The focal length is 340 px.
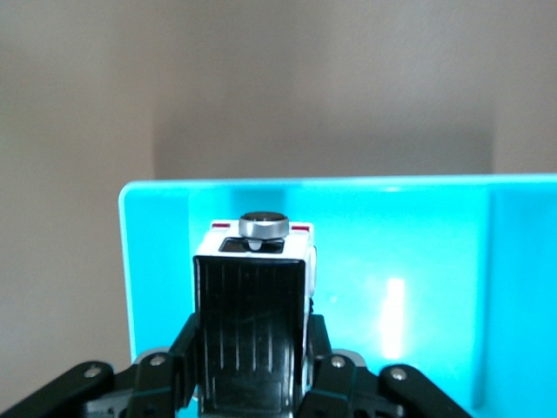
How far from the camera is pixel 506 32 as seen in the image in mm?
293

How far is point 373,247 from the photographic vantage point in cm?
32.9

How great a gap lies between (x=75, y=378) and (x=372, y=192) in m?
0.28

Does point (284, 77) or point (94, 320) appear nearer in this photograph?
point (284, 77)

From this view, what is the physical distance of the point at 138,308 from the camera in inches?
10.56

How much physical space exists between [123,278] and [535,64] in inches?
17.96

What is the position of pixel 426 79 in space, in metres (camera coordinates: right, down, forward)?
(0.134, -0.120, 0.307)

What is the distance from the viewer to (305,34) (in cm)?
31.9

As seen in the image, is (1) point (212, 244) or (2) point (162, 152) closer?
(1) point (212, 244)

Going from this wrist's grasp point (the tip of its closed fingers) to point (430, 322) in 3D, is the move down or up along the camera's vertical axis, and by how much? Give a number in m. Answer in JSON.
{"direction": "down", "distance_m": 0.050}

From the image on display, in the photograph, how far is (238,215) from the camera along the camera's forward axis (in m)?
0.35

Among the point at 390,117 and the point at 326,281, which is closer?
the point at 390,117

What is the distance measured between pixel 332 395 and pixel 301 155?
0.26 m

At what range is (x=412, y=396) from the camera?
0.316ft

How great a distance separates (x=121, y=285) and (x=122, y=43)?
0.856 ft

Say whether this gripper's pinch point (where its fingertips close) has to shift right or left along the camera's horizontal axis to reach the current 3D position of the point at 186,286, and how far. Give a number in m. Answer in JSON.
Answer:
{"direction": "left", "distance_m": 0.086}

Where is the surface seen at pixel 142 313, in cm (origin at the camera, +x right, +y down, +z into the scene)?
(-11.3, 8.5, 27.4)

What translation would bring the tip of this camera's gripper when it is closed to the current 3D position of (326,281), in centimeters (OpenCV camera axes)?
(5.7, 1.2, 17.5)

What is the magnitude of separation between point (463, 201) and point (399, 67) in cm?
13.8

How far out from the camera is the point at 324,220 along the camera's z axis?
13.12 inches

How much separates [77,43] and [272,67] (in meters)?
0.21

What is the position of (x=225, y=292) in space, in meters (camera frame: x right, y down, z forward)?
(-0.021, 0.031, 0.129)

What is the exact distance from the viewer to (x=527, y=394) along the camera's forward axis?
0.26m

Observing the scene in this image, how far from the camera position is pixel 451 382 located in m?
0.33

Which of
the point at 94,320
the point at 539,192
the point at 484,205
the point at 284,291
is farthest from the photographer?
the point at 94,320

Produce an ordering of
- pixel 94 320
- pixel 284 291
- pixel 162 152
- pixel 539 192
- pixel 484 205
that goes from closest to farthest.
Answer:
pixel 284 291 < pixel 539 192 < pixel 484 205 < pixel 162 152 < pixel 94 320

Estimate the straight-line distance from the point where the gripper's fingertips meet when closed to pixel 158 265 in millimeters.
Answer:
162
